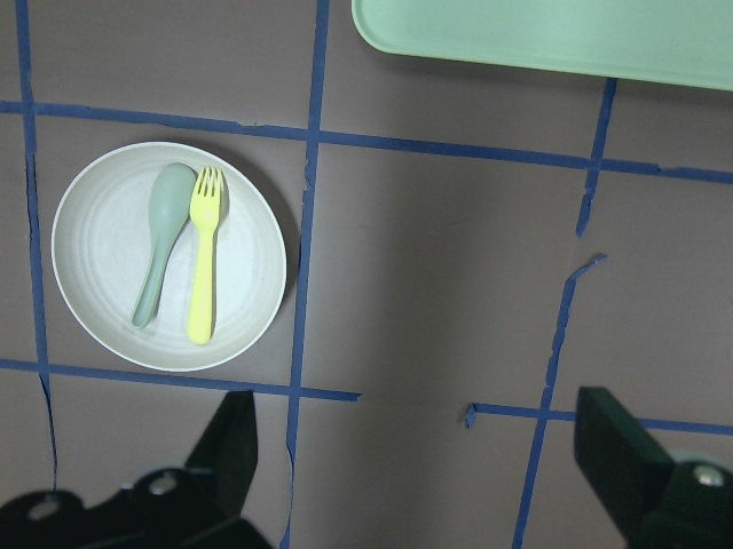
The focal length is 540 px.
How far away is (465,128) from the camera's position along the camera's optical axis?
443 millimetres

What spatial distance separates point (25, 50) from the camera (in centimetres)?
43.0

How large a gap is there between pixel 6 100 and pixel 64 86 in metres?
0.05

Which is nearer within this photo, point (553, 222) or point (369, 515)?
point (553, 222)

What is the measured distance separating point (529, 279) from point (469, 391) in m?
0.12

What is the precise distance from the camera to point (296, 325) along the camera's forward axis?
492 mm

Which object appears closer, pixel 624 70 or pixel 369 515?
pixel 624 70

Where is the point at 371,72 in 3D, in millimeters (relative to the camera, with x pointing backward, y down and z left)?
(-433, -162, 3)

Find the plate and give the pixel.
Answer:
(104,263)

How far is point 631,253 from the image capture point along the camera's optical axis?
1.545 ft

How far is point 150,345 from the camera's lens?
1.635 feet

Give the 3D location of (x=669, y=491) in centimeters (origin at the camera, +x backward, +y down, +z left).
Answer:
(-9.7, 4.0, -5.3)

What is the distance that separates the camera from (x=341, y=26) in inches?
16.68

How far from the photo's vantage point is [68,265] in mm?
471

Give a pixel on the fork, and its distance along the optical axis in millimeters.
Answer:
(204, 269), 461 millimeters

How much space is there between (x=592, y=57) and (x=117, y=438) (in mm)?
549

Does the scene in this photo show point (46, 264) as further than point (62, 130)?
Yes

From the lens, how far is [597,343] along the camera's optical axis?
1.618 feet

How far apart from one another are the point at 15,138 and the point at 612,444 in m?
0.51
